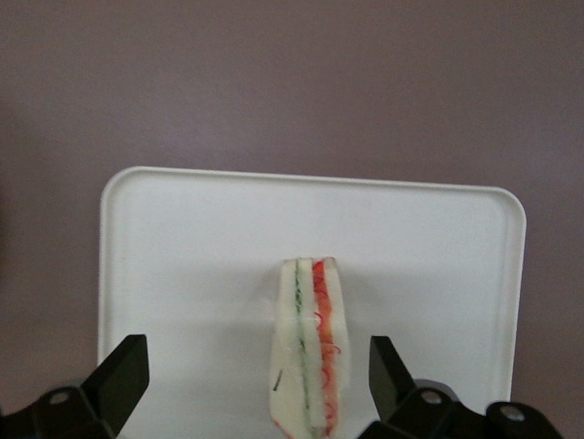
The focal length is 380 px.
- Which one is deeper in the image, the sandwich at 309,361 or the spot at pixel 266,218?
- The spot at pixel 266,218
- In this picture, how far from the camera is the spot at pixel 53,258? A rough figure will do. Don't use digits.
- Thirty-two centimetres
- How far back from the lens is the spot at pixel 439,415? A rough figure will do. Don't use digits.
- Ten centimetres
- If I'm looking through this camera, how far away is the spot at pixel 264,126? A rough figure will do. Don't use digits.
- Thirty-three centimetres
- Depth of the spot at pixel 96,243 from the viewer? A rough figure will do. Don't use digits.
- Thirty-three centimetres
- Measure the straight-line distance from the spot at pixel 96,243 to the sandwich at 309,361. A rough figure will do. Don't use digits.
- Twenty-one centimetres
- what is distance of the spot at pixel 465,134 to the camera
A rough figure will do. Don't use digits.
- Thirty-five centimetres
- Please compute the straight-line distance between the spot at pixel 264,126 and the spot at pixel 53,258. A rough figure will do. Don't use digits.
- Twenty-two centimetres
